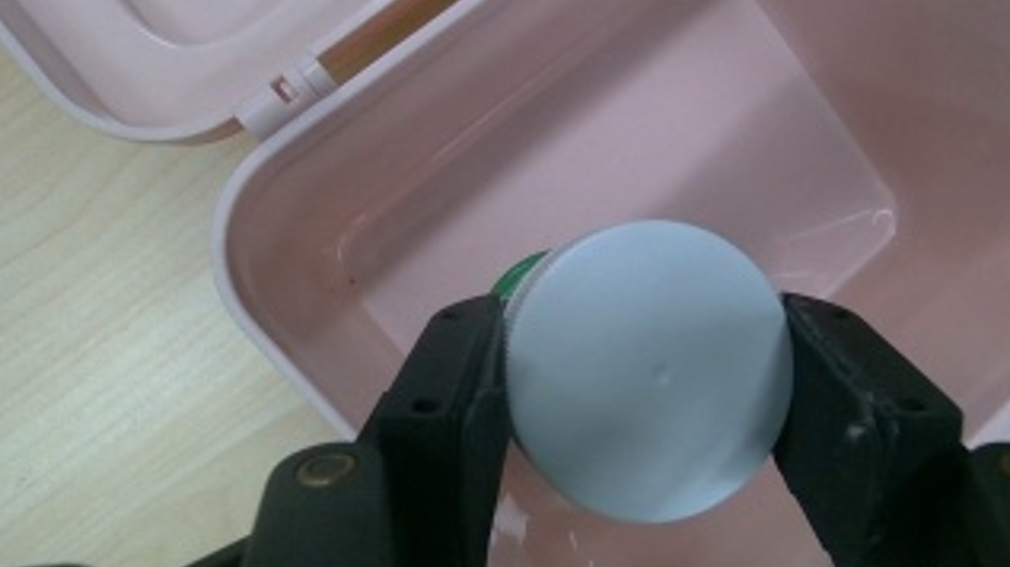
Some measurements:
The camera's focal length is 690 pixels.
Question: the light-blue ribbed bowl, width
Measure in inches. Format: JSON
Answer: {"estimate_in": null}

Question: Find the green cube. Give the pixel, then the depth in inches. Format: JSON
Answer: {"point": null, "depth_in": null}

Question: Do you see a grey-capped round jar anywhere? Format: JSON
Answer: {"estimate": true}

